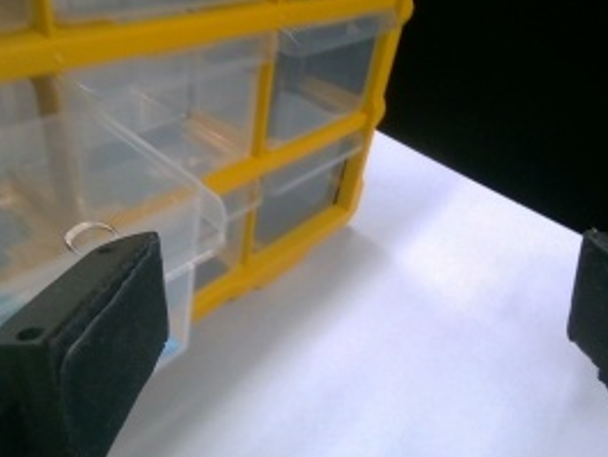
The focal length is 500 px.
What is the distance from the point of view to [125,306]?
0.266 feet

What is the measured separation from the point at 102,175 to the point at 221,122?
107 millimetres

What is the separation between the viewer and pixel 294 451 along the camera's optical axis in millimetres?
299

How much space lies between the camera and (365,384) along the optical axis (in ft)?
1.127

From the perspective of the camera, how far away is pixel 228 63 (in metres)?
0.247

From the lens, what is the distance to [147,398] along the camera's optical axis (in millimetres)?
310

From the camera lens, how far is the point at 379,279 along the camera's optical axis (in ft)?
1.401

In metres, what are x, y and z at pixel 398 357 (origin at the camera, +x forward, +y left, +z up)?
(0.367, -0.070, -0.095)

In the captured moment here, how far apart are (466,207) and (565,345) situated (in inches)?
7.25

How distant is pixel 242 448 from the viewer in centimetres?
29.5

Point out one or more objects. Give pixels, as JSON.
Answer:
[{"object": "drawer", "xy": [63, 203]}]

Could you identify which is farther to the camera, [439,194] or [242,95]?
[439,194]

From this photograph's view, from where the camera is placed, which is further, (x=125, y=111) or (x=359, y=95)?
(x=359, y=95)

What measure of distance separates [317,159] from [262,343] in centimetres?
13.9

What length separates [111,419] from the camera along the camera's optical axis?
77mm

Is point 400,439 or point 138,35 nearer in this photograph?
point 138,35

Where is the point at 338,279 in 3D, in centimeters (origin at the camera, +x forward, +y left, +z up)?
(41.9, -2.9, -4.2)

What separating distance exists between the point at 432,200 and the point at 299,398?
0.951ft
